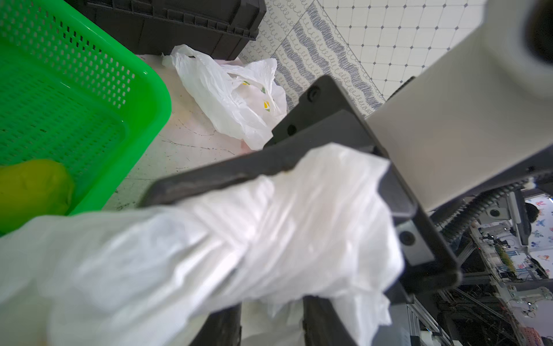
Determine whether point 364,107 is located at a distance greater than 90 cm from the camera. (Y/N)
N
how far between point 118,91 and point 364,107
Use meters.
0.642 m
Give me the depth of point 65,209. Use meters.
0.211 m
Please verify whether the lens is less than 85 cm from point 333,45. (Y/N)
Y
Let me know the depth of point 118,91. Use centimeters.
29.4 cm
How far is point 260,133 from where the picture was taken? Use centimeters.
42.4 cm
